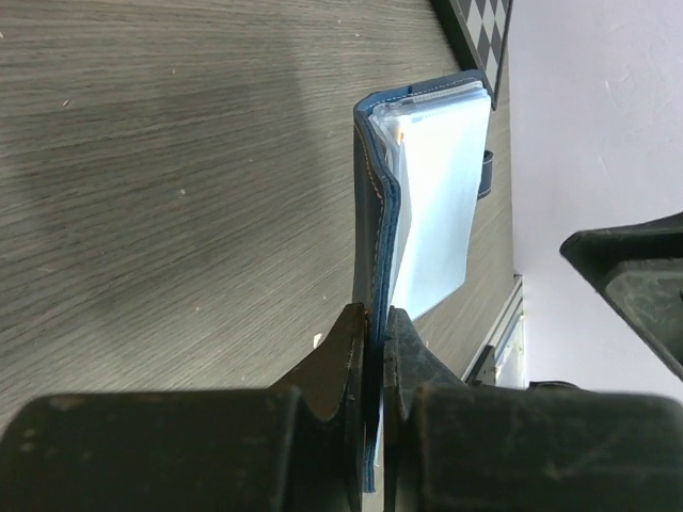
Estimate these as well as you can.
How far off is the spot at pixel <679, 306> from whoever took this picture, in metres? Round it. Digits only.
0.18
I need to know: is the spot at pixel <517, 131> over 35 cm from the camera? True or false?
True.
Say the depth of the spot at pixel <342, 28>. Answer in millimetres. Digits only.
295
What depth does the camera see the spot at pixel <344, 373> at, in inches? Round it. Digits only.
4
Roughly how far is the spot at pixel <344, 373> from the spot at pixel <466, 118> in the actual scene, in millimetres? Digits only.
128
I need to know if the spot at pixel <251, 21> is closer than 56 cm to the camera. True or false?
True.
